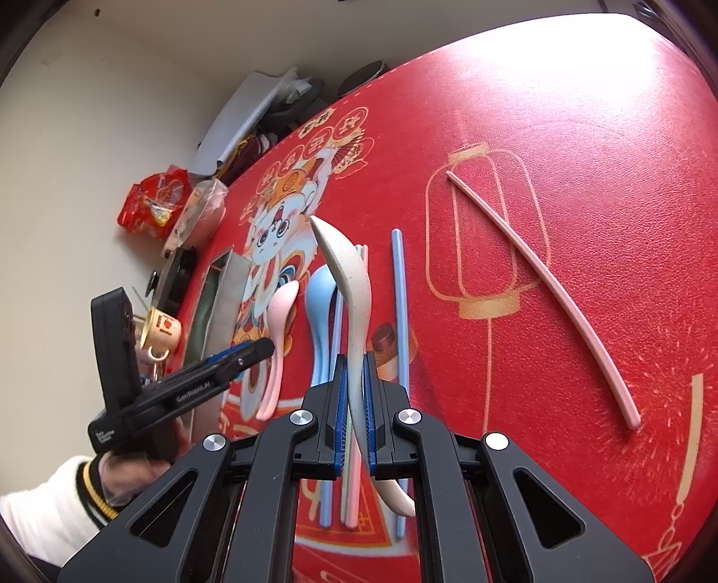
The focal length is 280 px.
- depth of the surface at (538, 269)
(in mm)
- 133 millimeters
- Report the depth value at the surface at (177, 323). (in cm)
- 53.4 centimeters
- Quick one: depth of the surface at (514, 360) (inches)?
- 5.2 inches
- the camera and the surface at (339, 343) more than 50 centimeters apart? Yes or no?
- no
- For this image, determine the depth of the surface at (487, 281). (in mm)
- 159 millimeters
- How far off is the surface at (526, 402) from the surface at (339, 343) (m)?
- 0.144 meters
